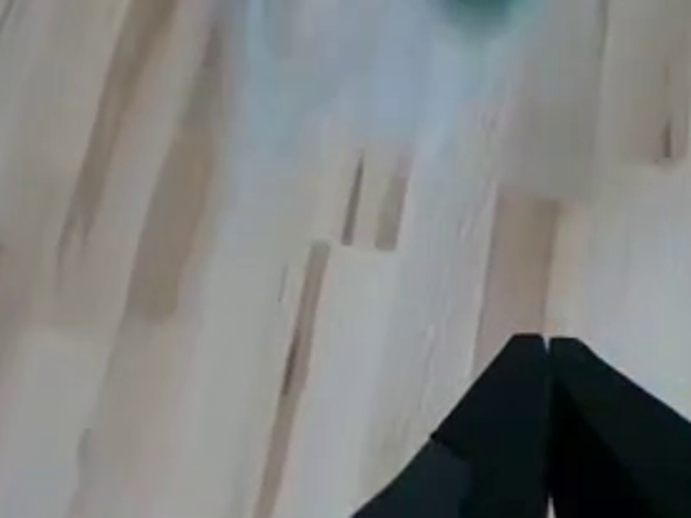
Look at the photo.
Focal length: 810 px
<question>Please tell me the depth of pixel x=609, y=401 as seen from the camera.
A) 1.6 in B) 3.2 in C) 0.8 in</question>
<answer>B</answer>
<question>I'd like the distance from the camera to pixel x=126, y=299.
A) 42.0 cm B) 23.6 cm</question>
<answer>A</answer>
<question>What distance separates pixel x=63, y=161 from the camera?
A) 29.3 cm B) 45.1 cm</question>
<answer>B</answer>
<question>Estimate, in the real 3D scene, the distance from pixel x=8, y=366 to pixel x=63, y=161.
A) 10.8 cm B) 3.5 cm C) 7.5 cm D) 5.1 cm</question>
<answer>A</answer>
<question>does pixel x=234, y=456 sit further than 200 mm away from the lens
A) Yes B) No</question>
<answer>A</answer>
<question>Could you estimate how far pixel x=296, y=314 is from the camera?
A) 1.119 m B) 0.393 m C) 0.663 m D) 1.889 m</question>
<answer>B</answer>
